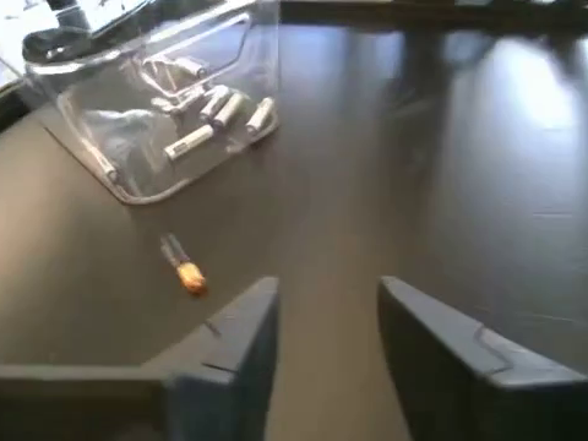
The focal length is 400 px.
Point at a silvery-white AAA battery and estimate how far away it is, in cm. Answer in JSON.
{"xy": [200, 135], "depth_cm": 30.9}
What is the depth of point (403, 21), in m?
0.46
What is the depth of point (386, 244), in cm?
23.8
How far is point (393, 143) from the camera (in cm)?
30.5
